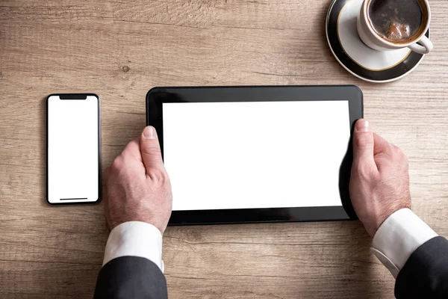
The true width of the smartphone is 7 centimeters.
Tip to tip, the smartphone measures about 14 centimeters.
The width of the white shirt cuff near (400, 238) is 7 centimeters.
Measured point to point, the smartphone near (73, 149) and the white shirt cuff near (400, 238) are 43 centimeters apart.
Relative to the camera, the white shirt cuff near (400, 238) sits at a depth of 78 centimeters.
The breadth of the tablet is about 24 centimeters.
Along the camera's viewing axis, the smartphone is 80 centimeters out.
